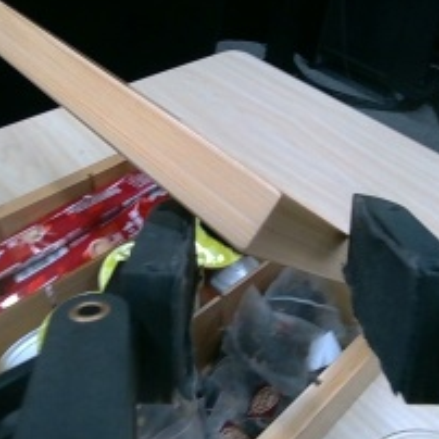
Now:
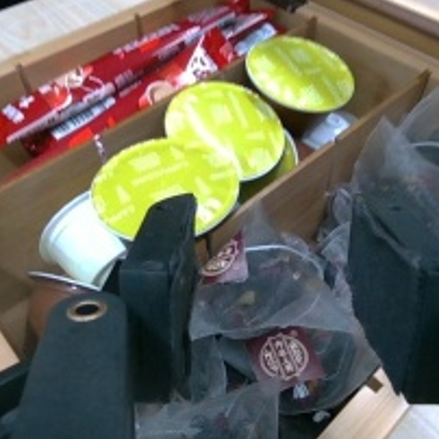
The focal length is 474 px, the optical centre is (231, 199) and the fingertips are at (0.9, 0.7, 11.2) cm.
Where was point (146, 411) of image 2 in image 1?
out of view
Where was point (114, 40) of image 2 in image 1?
[70, 195]
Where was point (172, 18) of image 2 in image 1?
[119, 176]
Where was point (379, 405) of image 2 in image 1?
out of view
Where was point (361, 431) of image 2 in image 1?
out of view
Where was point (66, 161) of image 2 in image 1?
[23, 305]
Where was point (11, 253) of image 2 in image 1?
out of view
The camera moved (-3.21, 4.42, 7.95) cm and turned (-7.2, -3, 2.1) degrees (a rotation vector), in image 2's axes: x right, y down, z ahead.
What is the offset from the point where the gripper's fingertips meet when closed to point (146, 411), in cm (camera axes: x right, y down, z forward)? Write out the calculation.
Same point in image 1: out of view, so can't triangulate
Estimated depth: about 14.0 cm
Right of the camera = (x - centre x) * depth / focal length = (146 - 231) * 14.0 / 474 = -2.5 cm
Down from the camera = (y - centre y) * depth / focal length = (411 - 199) * 14.0 / 474 = 6.3 cm
From the fingertips = (right, down, depth) - fingertips = (-2.5, 6.3, 14.0) - (0.9, 0.7, 11.2) = (-3.4, 5.6, 2.8) cm
Between the fingers? no
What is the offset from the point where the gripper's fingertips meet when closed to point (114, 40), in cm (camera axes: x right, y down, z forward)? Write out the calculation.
Same point in image 1: (70, 195)
Lens distortion: small
Corrected for the turn = (70, 195) rotated by (7.2, 3, -2.1) degrees = (95, 141)
Shift in y = 141 - 40 = 101 px
Pixels from centre = 141 - 199 = -58 px
Depth = (focal length * move down - pixels from centre * move ahead) / shift = (474 * 4.42 - (-58) * 7.95) / 101 = (2095.08 - (-461.1)) / 101 = 2556.18 / 101 = 25.3 cm
Right of the camera = (x - centre x) * depth / focal length = (114 - 231) * 25.3 / 474 = -6.2 cm
Down from the camera = (y - centre y) * depth / focal length = (40 - 199) * 25.3 / 474 = -8.5 cm
From the fingertips = (right, down, depth) - fingertips = (-6.2, -8.5, 25.3) - (0.9, 0.7, 11.2) = (-7.1, -9.2, 14.1) cm
Between the fingers? no
